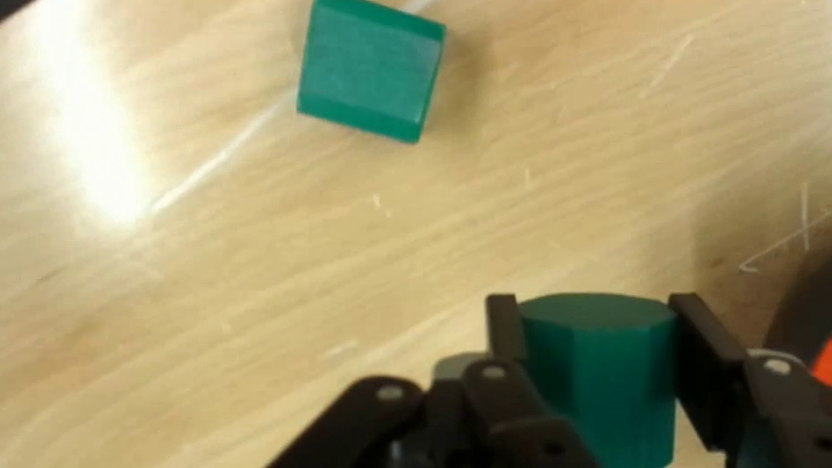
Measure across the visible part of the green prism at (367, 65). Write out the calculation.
True size ≈ 3.8 cm
Edge pixels: (305, 48), (433, 83)
Apparent size = sqrt((433 - 305)^2 + (83 - 48)^2) = 133 px
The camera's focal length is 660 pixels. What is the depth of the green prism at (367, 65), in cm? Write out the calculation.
Distance = focal length * true size / apparent size = 660 * 3.8 / 133 = 18.9 cm
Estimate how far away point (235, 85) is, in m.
0.230
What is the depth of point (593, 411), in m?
0.147
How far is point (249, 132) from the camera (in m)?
0.236
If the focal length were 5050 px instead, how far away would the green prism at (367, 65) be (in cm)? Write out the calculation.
Distance = focal length * true size / apparent size = 5050 * 3.8 / 133 = 144.3 cm
